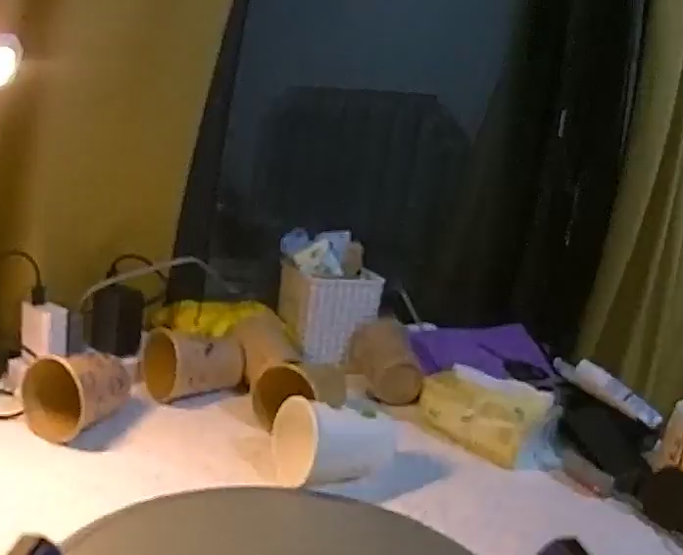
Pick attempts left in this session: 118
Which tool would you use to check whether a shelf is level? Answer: A spirit level
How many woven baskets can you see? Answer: Just one
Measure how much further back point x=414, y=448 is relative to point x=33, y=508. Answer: Approximately 20.2 centimetres
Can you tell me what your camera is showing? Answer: A white surface in front of a dark window with several paper cups lying on their sides, along with a filled woven basket, a yellow soft pack, something flat and purple, and some plugs and cables.
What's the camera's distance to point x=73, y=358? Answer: Approximately 45.7 centimetres
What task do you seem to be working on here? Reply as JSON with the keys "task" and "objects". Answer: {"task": "probably picking up or tidying the tipped-over cups", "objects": ["paper cups"]}
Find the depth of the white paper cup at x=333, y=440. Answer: Approximately 44.0 centimetres
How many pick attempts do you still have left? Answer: 118 pick attempts
